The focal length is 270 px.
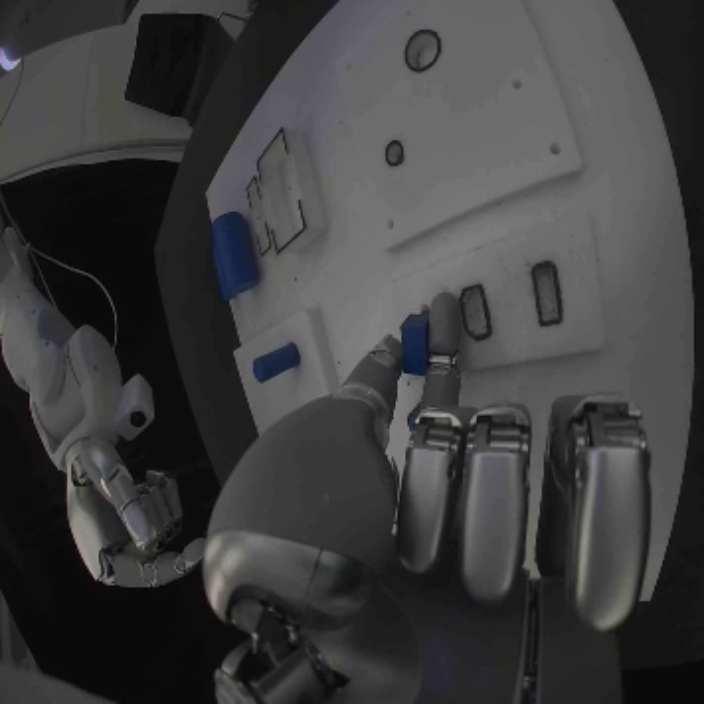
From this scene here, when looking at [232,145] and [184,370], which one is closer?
[232,145]

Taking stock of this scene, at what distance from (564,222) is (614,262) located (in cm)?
2.9

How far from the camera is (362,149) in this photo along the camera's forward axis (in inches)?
5.79

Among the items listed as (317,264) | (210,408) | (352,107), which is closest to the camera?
(352,107)

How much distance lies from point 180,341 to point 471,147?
571mm

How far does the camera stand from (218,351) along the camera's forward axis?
37.4 centimetres

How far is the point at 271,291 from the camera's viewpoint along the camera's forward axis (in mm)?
245

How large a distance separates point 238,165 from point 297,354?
0.175 m

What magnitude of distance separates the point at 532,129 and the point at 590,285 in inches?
2.45

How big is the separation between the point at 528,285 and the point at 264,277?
0.721 feet

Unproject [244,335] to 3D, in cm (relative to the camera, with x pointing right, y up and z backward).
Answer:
(-12.2, 1.6, -29.7)

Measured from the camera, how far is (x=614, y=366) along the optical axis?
9.0 cm

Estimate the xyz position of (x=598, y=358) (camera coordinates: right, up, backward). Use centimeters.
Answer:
(11.7, 0.0, -9.5)

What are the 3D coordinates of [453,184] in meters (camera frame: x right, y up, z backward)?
(0.048, 0.068, -0.119)

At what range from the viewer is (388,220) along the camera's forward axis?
0.483 feet

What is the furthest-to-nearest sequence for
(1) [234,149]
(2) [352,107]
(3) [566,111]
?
(1) [234,149] > (2) [352,107] > (3) [566,111]

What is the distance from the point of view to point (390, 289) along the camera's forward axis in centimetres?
15.5

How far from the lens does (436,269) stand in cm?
13.5

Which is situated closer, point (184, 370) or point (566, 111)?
point (566, 111)

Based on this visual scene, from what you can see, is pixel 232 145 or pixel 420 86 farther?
pixel 232 145

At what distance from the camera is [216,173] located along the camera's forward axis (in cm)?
27.7

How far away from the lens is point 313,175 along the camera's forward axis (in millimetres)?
182

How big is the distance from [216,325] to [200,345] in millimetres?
93
